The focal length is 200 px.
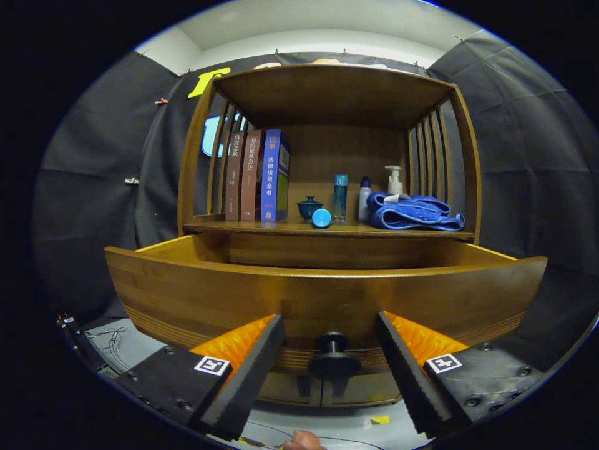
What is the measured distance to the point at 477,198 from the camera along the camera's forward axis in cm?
24.9

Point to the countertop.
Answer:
[275, 226]

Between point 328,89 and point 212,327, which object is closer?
point 212,327

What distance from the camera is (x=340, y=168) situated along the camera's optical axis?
62.9cm

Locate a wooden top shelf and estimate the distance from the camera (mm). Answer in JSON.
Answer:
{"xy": [333, 87], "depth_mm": 373}

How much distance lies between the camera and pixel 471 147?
24.4 centimetres

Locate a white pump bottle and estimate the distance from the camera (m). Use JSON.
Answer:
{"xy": [394, 182], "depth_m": 0.522}

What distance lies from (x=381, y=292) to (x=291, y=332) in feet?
0.27

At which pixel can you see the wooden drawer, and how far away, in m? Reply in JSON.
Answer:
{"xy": [324, 294], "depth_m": 0.138}

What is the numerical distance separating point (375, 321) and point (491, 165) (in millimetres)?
953

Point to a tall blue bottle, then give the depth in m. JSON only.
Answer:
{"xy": [340, 195], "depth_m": 0.545}

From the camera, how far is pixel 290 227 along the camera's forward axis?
13.62 inches

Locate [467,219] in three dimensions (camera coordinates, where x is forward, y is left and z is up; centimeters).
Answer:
(28.3, -30.4, 1.5)

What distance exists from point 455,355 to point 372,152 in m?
0.68

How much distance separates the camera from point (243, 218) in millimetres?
511

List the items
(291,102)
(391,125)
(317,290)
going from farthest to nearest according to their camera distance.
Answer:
(391,125) > (291,102) > (317,290)

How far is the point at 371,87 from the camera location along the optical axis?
0.34 meters

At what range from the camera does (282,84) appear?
0.36 m

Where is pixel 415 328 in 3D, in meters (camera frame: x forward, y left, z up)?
(0.097, -0.070, -0.075)

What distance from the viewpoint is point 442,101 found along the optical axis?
12.37 inches

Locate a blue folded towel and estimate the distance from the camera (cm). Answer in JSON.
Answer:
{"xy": [415, 212], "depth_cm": 32.0}

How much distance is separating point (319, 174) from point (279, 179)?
0.18 m
